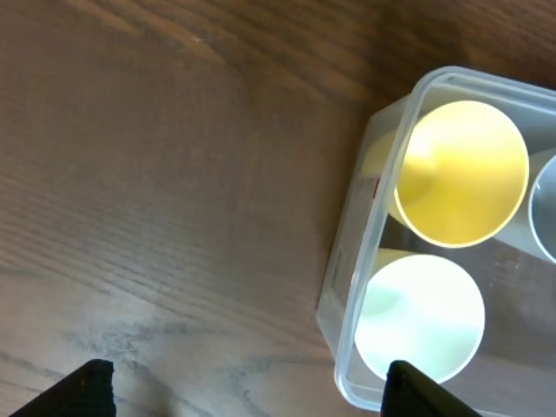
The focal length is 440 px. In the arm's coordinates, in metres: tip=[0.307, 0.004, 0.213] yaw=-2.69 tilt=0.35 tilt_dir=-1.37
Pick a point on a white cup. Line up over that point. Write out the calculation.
White cup: at (420, 328)
Going straight down, the gripper lands at: (213, 238)
Offset right in the image: about 0.115 m
Offset up in the image: about -0.039 m
Image right, in the arm's axes = (cos(yaw), sin(yaw)) = (cos(-2.69), sin(-2.69)) = (-0.900, -0.436)
Image up, in the arm's axes = (-sin(yaw), cos(yaw)) = (0.436, -0.900)
Move = offset right * image right + offset up * image up = 0.115 * (-0.900, -0.436) + (-0.039) * (0.436, -0.900) = (-0.121, -0.015) m
Goal = tip + move = (0.307, 0.004) + (-0.121, -0.015) = (0.186, -0.011) m
Length of the move = sqrt((-0.121)^2 + (-0.015)^2) = 0.122 m
Lined up to begin with (within 0.02 m)? 0.122 >= 0.02, so no
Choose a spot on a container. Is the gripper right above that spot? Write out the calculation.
Container: at (543, 382)
Going straight down, the gripper lands at: (213, 238)
Offset right in the image: about 0.268 m
Offset up in the image: about -0.119 m
Image right, in the arm's axes = (cos(yaw), sin(yaw)) = (cos(-2.69), sin(-2.69)) = (-0.900, -0.436)
Image up, in the arm's axes = (-sin(yaw), cos(yaw)) = (0.436, -0.900)
Move = offset right * image right + offset up * image up = 0.268 * (-0.900, -0.436) + (-0.119) * (0.436, -0.900) = (-0.293, -0.010) m
Goal = tip + move = (0.307, 0.004) + (-0.293, -0.010) = (0.014, -0.006) m
Length of the move = sqrt((-0.293)^2 + (-0.010)^2) = 0.293 m
Lined up (within 0.02 m)? 0.293 >= 0.02, so no
